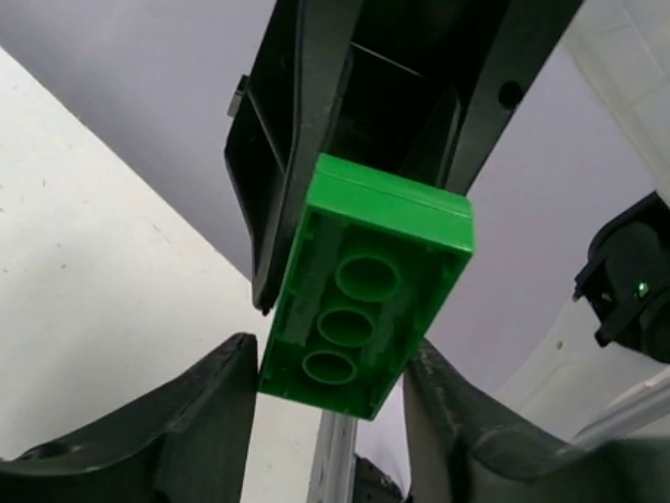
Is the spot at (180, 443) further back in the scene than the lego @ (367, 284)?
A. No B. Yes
A.
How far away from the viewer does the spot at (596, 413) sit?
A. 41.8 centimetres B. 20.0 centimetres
A.
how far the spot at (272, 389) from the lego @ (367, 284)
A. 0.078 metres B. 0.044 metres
B.
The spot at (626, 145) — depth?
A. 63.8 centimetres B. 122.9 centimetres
A.
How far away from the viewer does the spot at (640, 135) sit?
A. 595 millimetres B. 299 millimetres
B.
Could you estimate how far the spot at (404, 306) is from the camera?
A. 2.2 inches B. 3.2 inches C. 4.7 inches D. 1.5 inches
C.
